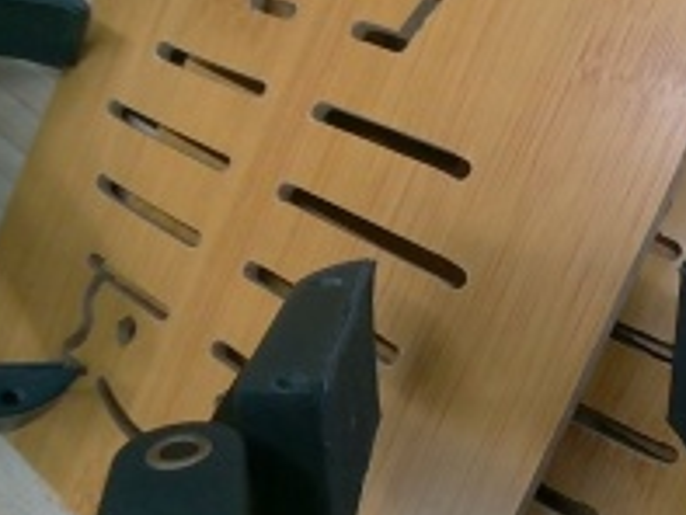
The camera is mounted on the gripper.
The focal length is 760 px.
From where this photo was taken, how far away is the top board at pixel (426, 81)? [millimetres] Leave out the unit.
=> 111
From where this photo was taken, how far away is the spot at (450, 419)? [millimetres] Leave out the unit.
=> 100
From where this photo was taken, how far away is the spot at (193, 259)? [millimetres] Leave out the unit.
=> 141
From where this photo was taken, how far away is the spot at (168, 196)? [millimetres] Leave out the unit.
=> 149
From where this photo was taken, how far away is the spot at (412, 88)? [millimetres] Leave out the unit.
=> 113
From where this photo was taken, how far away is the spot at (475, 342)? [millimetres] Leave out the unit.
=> 99
